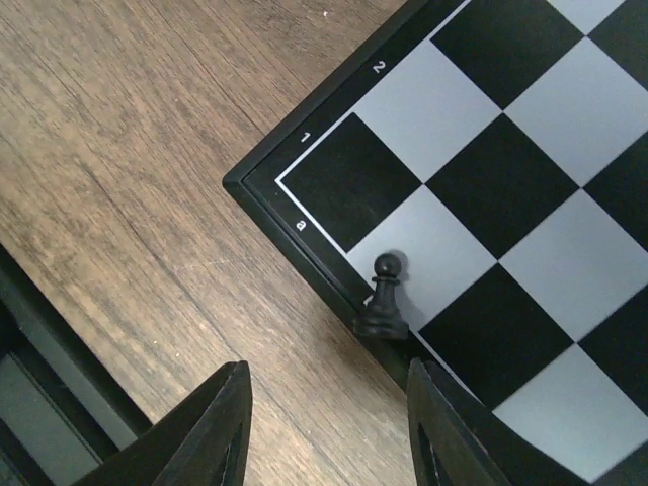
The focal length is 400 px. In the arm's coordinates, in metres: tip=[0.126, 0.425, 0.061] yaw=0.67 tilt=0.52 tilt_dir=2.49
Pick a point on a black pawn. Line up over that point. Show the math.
Black pawn: pixel (379, 321)
Going straight down, the gripper lands at: (345, 349)
Gap right in the picture ≈ 0.012 m
Gap up in the picture ≈ 0.013 m
Picture right, in the arm's axes = (cos(yaw), sin(yaw)) = (cos(0.67), sin(0.67)) = (0.784, 0.621)
Picture up, in the arm's axes = (-sin(yaw), cos(yaw)) = (-0.621, 0.784)
Move = gap right * picture right + gap up * picture up = 0.012 * (0.784, 0.621) + 0.013 * (-0.621, 0.784) = (0.001, 0.018) m
Goal = tip + move = (0.126, 0.425) + (0.001, 0.018) = (0.127, 0.443) m
Length of the move = sqrt(0.001^2 + 0.018^2) = 0.018 m
Lined up before moving (within 0.02 m)? 0.018 < 0.02, so yes
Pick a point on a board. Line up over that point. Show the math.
Board: pixel (473, 147)
Going straight down, the gripper lands at: (345, 349)
Gap right in the picture ≈ 0.040 m
Gap up in the picture ≈ 0.064 m
Picture right, in the arm's axes = (cos(yaw), sin(yaw)) = (cos(0.67), sin(0.67)) = (0.784, 0.621)
Picture up, in the arm's axes = (-sin(yaw), cos(yaw)) = (-0.621, 0.784)
Move = gap right * picture right + gap up * picture up = 0.040 * (0.784, 0.621) + 0.064 * (-0.621, 0.784) = (-0.008, 0.075) m
Goal = tip + move = (0.126, 0.425) + (-0.008, 0.075) = (0.118, 0.500) m
Length of the move = sqrt((-0.008)^2 + 0.075^2) = 0.075 m
Lined up before moving (within 0.02 m)? 0.075 >= 0.02, so no
